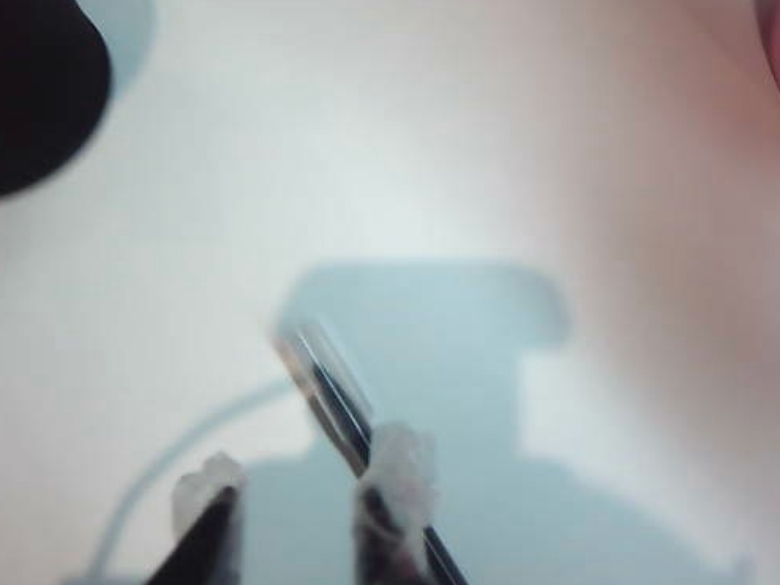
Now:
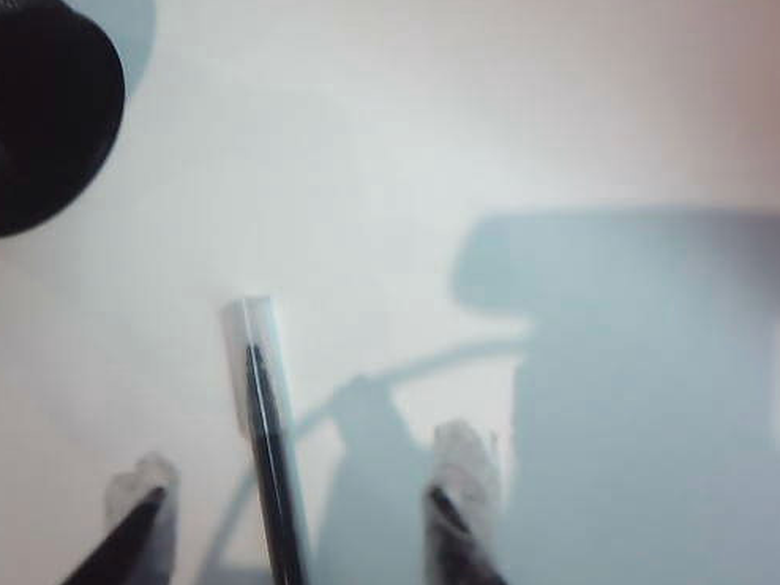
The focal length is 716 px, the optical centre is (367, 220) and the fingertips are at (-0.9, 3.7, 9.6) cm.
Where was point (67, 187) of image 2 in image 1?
[33, 169]
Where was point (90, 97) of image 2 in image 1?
[78, 96]
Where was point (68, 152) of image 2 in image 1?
[47, 139]
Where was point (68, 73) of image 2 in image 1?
[69, 69]
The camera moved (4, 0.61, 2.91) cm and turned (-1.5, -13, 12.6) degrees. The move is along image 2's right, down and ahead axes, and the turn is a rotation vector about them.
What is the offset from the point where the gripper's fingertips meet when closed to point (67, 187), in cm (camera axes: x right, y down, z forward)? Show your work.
Match in image 1: (33, 169)
Lens distortion: small
Without the rotation = (33, 169) rotated by (1.5, 13, -12.6) degrees = (209, 206)
Shift in x = 209 - 67 = 142 px
Pixels from centre = 209 - 367 = -158 px
Depth = (focal length · move right - pixels from centre · move ahead) / shift = (716 · 4 - (-158) · 2.91) / 142 = (2864 - (-459.78)) / 142 = 3323.78 / 142 = 23.4 cm
Right of the camera = (x - centre x) · depth / focal length = (67 - 367) · 23.4 / 716 = -9.8 cm
Down from the camera = (y - centre y) · depth / focal length = (187 - 220) · 23.4 / 716 = -1.1 cm
From the fingertips = (right, down, depth) - fingertips = (-9.8, -1.1, 23.4) - (-0.9, 3.7, 9.6) = (-8.9, -4.8, 13.8) cm
Is that point where the fingertips would close? no
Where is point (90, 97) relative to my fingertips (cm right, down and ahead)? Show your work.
Match in image 1: (78, 96)
Lens distortion: small
Without the rotation = (78, 96) rotated by (1.5, 13, -12.6) degrees = (232, 130)
Shift in x = 232 - 90 = 142 px
Pixels from centre = 232 - 367 = -135 px
Depth = (focal length · move right - pixels from centre · move ahead) / shift = (716 · 4 - (-135) · 2.91) / 142 = (2864 - (-392.85)) / 142 = 3256.85 / 142 = 22.9 cm
Right of the camera = (x - centre x) · depth / focal length = (90 - 367) · 22.9 / 716 = -8.9 cm
Down from the camera = (y - centre y) · depth / focal length = (97 - 220) · 22.9 / 716 = -3.9 cm
From the fingertips = (right, down, depth) - fingertips = (-8.9, -3.9, 22.9) - (-0.9, 3.7, 9.6) = (-8.0, -7.6, 13.3) cm
Is that point where the fingertips would close? no
